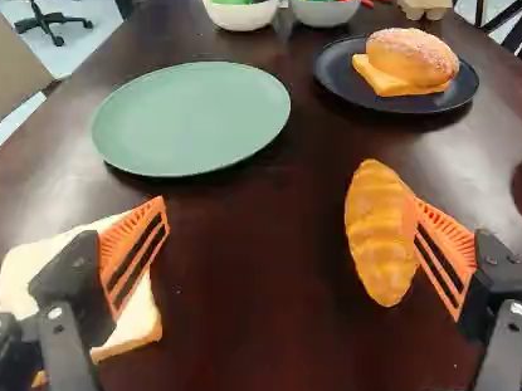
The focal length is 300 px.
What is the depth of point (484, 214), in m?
0.28
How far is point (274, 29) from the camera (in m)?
0.63
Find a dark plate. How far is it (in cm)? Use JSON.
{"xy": [336, 73], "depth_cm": 48.0}
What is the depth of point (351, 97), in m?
0.42
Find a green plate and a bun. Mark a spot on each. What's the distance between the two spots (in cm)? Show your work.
Green plate: pixel (195, 117), depth ~ 39.2 cm
Bun: pixel (408, 54), depth ~ 40.3 cm
Offset across the image ~ 29.7 cm
Depth offset = 40.3 - 39.2 = 1.1 cm
Total distance = sqrt(offset across the image**2 + depth offset**2) = sqrt(29.7**2 + 1.1**2) = 29.7 cm
